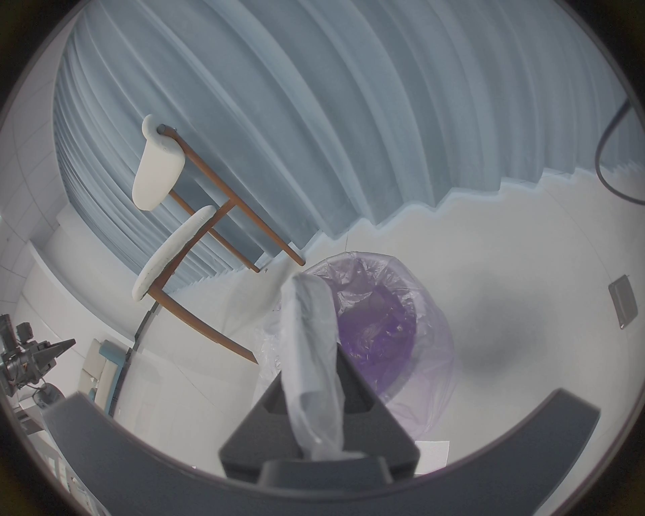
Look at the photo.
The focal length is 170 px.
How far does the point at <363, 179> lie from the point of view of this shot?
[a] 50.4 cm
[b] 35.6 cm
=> [a] 50.4 cm
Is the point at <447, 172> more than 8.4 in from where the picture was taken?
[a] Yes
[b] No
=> [a] Yes
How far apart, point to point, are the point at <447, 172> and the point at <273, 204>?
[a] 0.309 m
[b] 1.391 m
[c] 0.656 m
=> [c] 0.656 m
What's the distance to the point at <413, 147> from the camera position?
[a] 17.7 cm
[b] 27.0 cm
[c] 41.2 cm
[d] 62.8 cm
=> [c] 41.2 cm
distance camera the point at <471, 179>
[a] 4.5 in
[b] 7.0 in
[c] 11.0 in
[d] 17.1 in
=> [d] 17.1 in
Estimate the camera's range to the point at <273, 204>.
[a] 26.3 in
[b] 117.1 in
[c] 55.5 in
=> [a] 26.3 in
